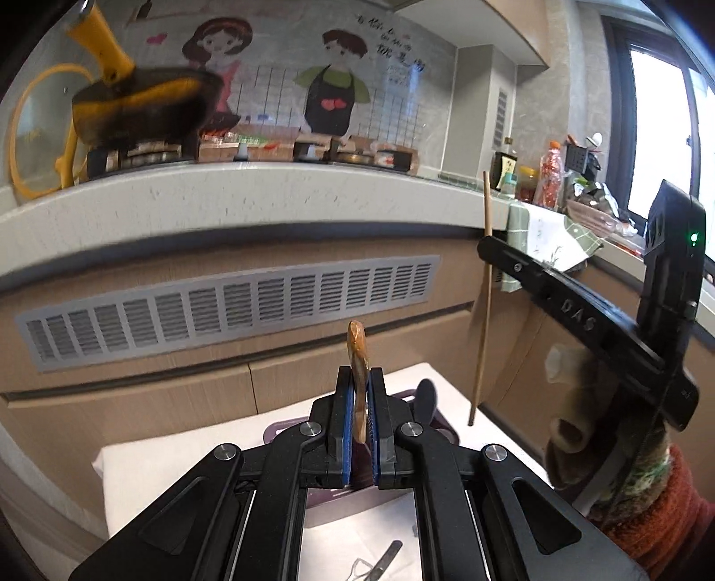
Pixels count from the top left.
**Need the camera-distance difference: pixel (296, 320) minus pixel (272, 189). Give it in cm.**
10.8

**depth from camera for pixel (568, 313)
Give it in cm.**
9.9

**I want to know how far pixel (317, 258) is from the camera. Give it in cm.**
30.3

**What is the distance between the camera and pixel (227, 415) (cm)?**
33.2

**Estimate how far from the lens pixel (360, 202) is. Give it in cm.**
26.8

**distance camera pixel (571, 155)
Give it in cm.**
69.1

